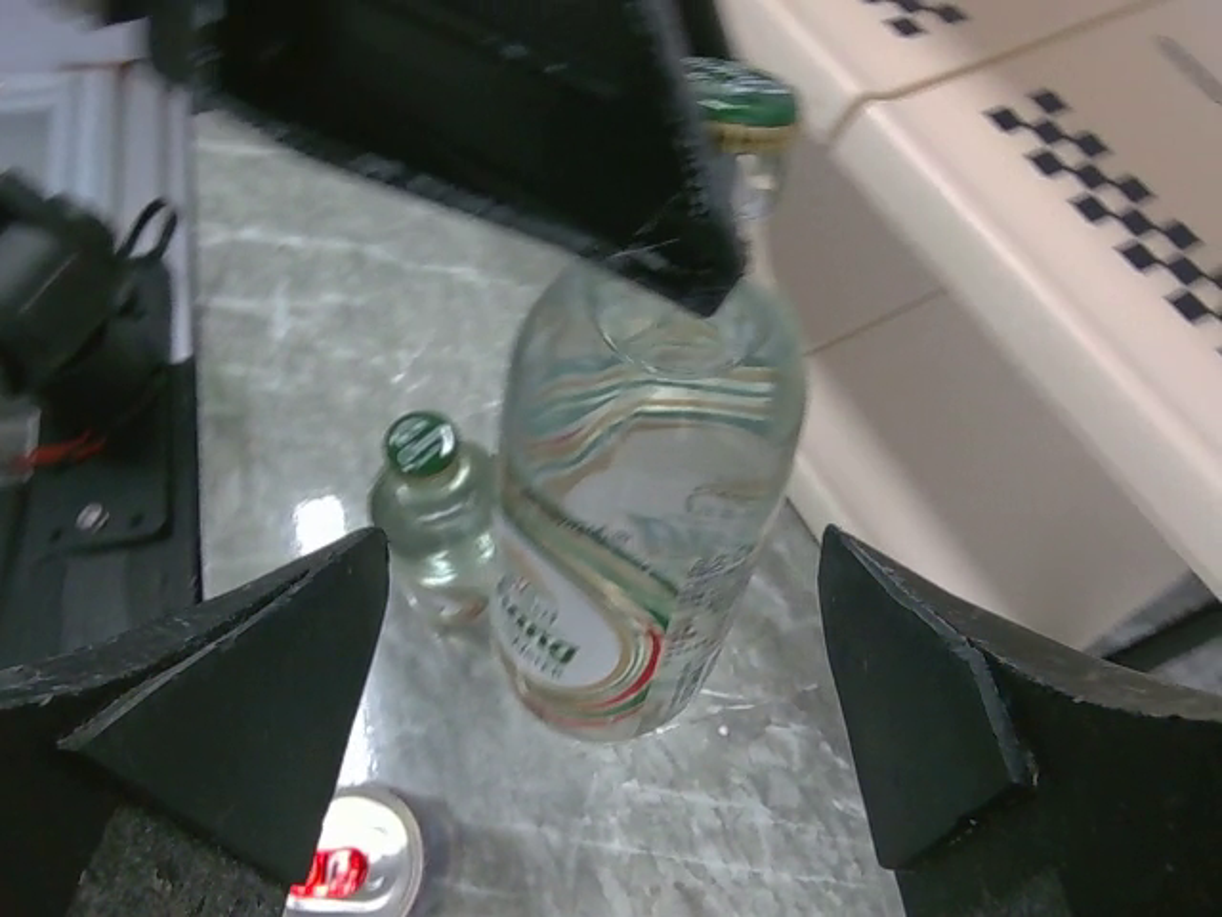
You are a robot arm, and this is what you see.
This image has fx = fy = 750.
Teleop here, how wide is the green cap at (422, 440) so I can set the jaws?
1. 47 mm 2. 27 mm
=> 2.
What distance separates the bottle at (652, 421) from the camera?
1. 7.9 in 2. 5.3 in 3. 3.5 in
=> 2.
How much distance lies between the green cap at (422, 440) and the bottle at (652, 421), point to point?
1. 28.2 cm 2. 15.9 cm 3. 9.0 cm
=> 2.
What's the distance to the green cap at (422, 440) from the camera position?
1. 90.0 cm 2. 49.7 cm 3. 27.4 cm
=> 3.
